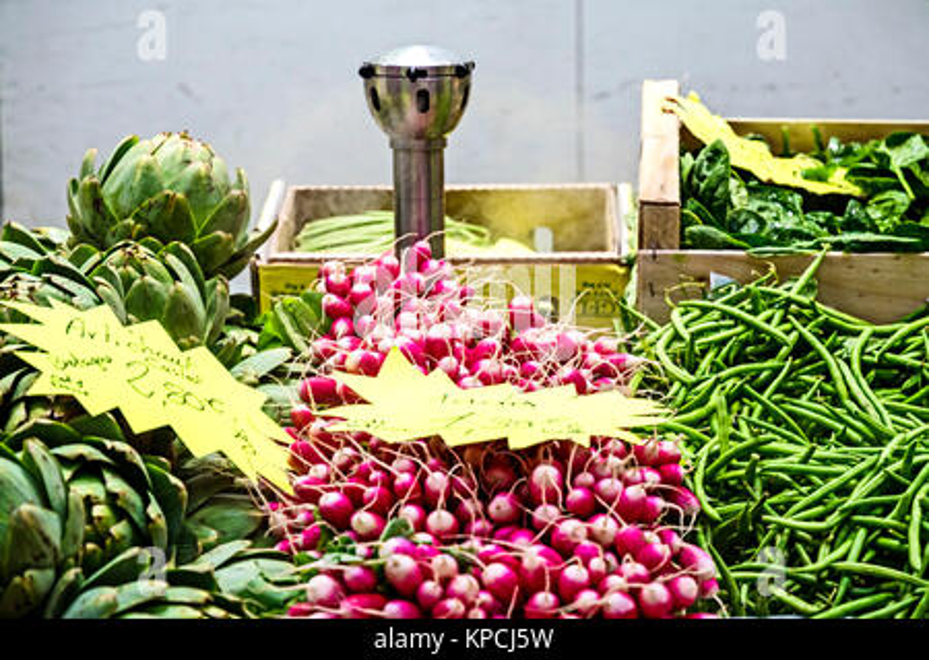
I need the length of the artichoke near 166,203. (in centimetres) Leave out the unit. Answer: 14.5
Longest side of the yellow price tag near 482,411 — how long in centimetres? Leave out the unit. Answer: 19.8
Farther one, the wooden crate near 496,209 or the yellow price tag near 482,411? Answer: wooden crate
The yellow price tag near 482,411 is how far from the wooden crate near 496,209 in centimetres? Leave out the unit. Answer: 87.3
